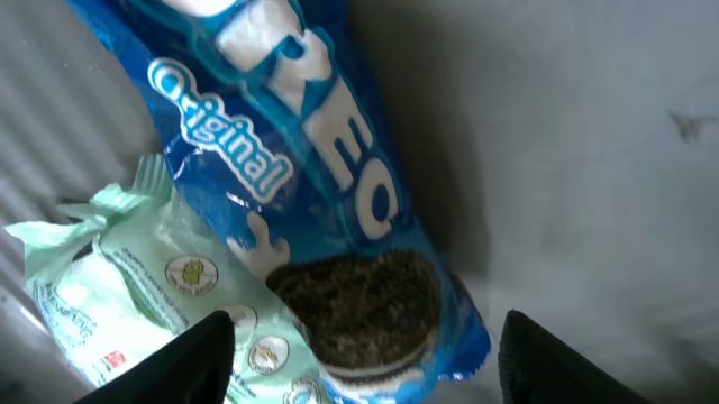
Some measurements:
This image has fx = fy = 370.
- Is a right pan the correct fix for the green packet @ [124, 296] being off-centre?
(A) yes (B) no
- B
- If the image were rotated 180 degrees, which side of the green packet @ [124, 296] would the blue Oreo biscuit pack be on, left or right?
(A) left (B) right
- A
